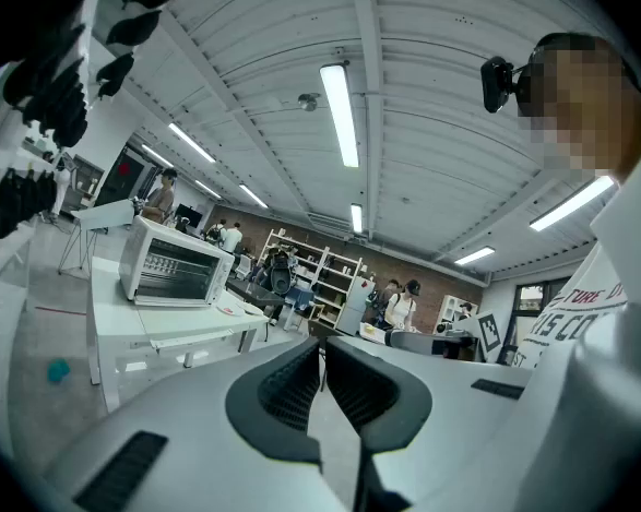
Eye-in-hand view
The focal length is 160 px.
Next: the surface at (438,313) or the surface at (384,187), which is closer to the camera? Return JSON. Answer: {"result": "surface at (384,187)"}
How far is the toaster oven from me, looking through this camera? I need it in feet. Return JSON. Answer: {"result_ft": 1.7}
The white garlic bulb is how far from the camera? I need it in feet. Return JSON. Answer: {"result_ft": null}
